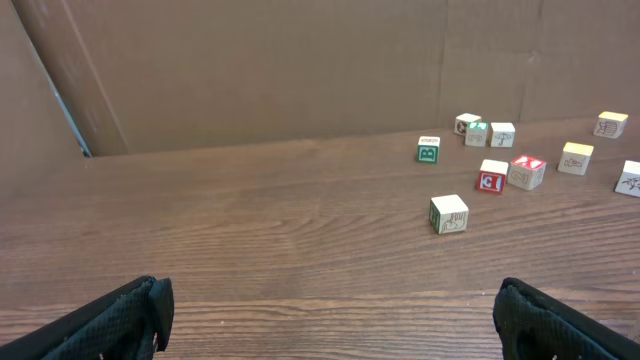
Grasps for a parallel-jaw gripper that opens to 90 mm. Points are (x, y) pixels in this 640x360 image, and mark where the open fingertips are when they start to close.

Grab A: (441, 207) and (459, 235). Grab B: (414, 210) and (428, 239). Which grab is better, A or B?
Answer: A

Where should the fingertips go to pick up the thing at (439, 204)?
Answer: [[423, 224], [470, 217]]

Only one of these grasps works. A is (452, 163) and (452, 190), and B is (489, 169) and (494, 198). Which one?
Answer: B

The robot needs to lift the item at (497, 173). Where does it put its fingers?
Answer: [[475, 172], [510, 194]]

